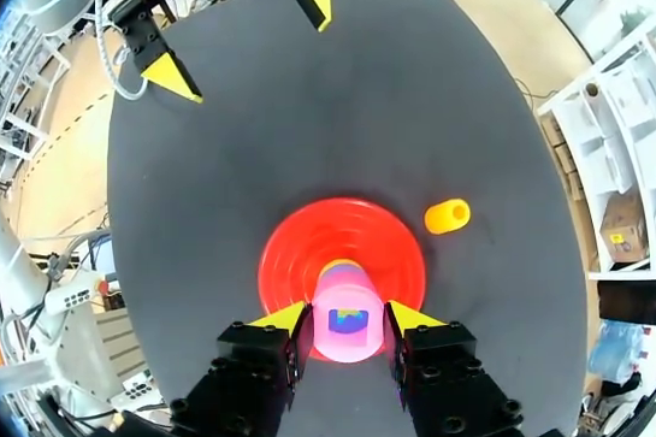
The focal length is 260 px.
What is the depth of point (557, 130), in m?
1.13
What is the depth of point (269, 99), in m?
0.28
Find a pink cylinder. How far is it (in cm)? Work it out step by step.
Position in the image: (346, 302)
Edges: (313, 312), (382, 310)
Size in pixels = sqrt((382 - 313)**2 + (312 - 310)**2) = 69 px
Physical size ~ 2.9 cm
Distance from the camera = focal length * physical size / size in pixels = 260 * 2.9 / 69 = 10.9 cm
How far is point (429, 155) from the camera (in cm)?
29.1
